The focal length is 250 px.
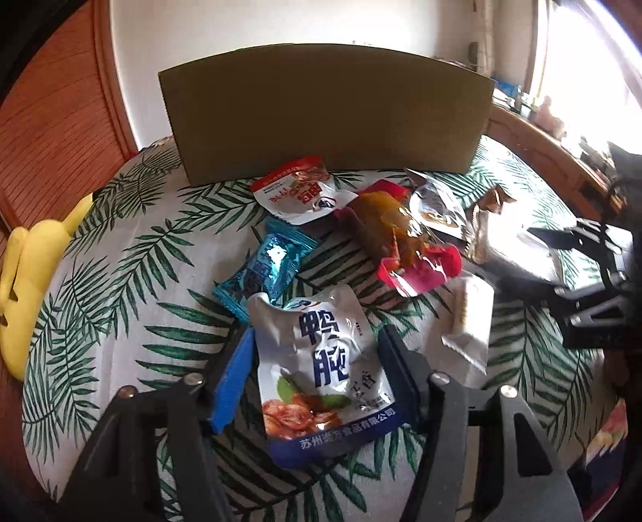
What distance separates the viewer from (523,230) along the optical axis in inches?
5.92

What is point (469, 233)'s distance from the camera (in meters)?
0.171

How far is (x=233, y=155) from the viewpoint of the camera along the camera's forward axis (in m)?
0.194

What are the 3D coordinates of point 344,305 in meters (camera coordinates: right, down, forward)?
(0.012, 0.019, 0.119)

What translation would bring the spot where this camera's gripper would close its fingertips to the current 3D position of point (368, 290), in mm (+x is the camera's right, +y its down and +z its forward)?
(29, -21, 12)

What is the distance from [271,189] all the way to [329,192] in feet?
0.180

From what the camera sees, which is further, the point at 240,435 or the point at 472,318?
the point at 472,318

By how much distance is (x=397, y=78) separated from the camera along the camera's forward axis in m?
0.148

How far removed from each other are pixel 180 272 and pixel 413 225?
15.1 cm

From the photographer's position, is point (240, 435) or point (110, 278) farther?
point (110, 278)

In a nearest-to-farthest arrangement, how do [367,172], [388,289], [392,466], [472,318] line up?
[392,466] → [472,318] → [388,289] → [367,172]

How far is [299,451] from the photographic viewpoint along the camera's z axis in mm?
78

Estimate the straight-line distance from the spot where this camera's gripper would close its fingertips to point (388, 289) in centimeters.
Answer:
4.8

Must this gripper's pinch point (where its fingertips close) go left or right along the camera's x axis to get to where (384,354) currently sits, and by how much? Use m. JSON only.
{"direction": "right", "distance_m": 0.029}

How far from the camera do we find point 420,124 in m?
0.186

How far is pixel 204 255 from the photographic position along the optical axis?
6.22 inches

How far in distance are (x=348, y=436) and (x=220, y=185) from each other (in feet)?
0.729

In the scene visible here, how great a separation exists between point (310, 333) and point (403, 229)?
0.247 feet

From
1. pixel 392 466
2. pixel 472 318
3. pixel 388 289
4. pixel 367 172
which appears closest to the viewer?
pixel 392 466

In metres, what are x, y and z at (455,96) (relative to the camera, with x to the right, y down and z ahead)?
(0.124, -0.154, 0.159)

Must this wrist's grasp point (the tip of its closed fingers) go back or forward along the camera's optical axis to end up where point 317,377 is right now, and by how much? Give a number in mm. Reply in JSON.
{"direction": "back", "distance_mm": 32}

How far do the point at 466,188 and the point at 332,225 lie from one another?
163 millimetres

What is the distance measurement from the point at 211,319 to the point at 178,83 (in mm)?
178

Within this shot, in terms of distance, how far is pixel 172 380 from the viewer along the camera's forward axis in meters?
0.105

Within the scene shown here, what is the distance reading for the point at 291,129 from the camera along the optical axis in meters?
0.183

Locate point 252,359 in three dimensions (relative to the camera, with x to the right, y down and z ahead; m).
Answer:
(-0.031, 0.042, 0.105)

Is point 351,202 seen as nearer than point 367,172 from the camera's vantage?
Yes
